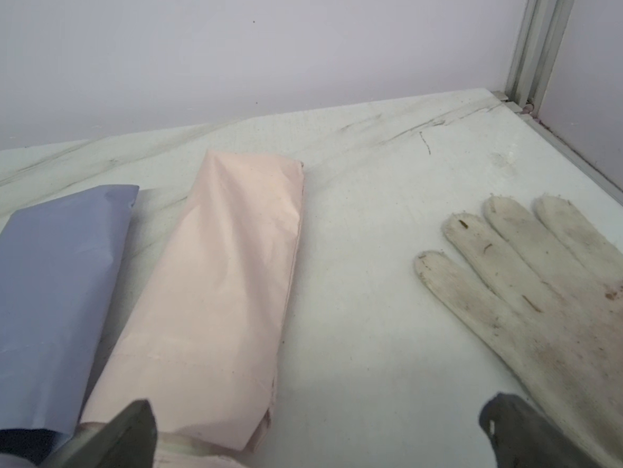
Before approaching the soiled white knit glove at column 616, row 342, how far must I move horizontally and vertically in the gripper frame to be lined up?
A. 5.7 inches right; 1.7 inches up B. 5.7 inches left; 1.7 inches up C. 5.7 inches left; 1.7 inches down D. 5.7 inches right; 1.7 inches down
D.
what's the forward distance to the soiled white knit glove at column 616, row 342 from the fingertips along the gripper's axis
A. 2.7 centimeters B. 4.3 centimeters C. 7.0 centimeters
C.
